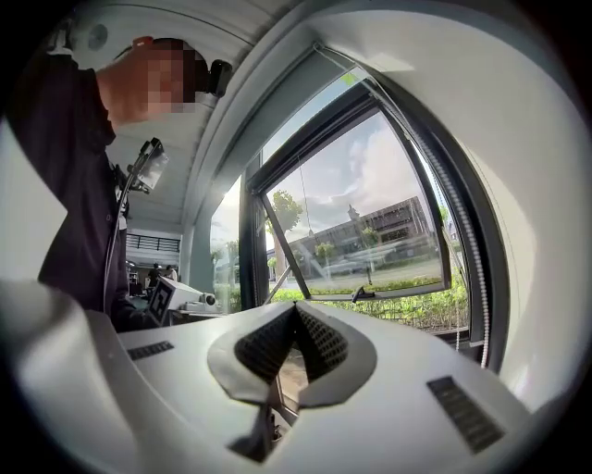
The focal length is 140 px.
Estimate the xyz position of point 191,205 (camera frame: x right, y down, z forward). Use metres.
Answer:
(-1.920, -0.543, 2.193)

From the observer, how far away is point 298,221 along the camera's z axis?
2.473 ft

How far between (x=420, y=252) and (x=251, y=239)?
0.82 m

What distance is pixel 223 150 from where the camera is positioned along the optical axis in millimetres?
1264

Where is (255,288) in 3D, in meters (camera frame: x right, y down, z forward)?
(-0.221, 0.292, 0.715)

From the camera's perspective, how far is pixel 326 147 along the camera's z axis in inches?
22.55

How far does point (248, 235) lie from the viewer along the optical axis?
0.78m

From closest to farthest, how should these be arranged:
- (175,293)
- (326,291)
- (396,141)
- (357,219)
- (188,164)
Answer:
(175,293)
(396,141)
(357,219)
(326,291)
(188,164)

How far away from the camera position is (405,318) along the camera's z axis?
1.615 ft

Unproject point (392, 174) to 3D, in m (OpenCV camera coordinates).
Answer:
(0.372, -0.233, 0.455)

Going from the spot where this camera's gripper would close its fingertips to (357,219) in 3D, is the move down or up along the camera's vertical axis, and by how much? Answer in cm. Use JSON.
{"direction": "up", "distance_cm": 11.9}

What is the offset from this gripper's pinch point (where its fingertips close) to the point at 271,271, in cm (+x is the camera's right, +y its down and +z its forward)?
(-14.8, 17.6, 73.2)

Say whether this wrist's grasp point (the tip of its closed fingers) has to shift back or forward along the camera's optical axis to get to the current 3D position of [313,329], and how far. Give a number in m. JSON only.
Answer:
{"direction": "back", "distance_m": 0.026}

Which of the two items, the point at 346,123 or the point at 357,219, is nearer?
the point at 346,123

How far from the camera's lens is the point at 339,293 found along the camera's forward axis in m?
0.73

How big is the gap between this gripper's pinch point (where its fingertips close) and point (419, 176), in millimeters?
578

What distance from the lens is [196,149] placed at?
1409 mm

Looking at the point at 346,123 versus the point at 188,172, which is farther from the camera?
the point at 188,172

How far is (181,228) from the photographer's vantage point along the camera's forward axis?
10.298ft

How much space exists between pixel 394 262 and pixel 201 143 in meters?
2.04

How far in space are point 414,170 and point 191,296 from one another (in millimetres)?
705

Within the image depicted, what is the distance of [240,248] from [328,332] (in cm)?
78.8

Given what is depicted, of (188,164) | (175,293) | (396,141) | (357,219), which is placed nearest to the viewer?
(175,293)

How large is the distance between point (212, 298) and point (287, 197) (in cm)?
64.8

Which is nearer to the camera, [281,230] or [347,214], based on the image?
[347,214]

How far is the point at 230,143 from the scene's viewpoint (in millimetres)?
1190

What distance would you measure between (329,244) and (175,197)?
9.893 feet
